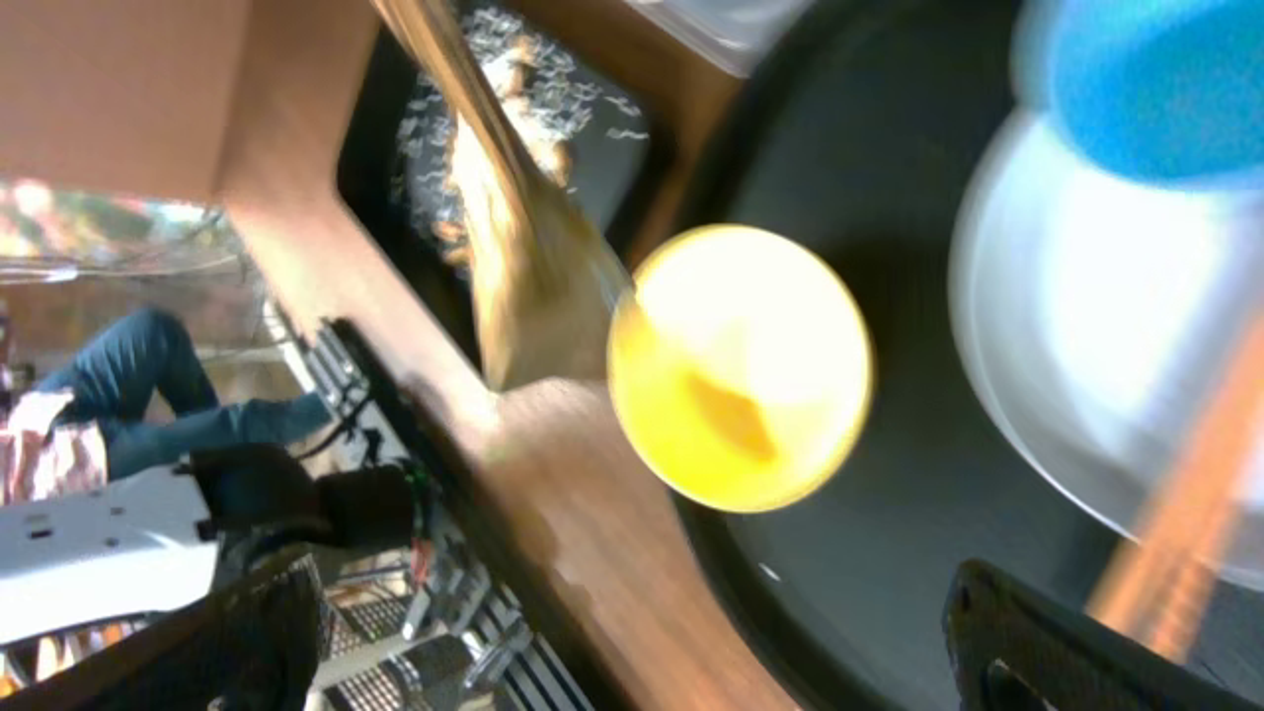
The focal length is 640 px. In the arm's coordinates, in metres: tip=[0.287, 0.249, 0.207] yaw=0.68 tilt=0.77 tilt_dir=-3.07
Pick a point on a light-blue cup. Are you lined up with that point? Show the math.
Light-blue cup: pixel (1138, 70)
Where the gripper would land if lowered straight down: (951, 433)
Error right in the image ~ 0.058 m
Error up in the image ~ 0.110 m
Image right, in the arm's axes = (cos(yaw), sin(yaw)) = (cos(0.68), sin(0.68)) = (0.778, 0.629)
Image up, in the arm's axes = (-sin(yaw), cos(yaw)) = (-0.629, 0.778)
Move = error right * image right + error up * image up = 0.058 * (0.778, 0.629) + 0.110 * (-0.629, 0.778) = (-0.024, 0.122) m
Goal = tip + move = (0.287, 0.249) + (-0.024, 0.122) = (0.263, 0.371) m
Distance to move = sqrt((-0.024)**2 + 0.122**2) = 0.124 m
Lined up (within 0.02 m)? 0.124 >= 0.02, so no
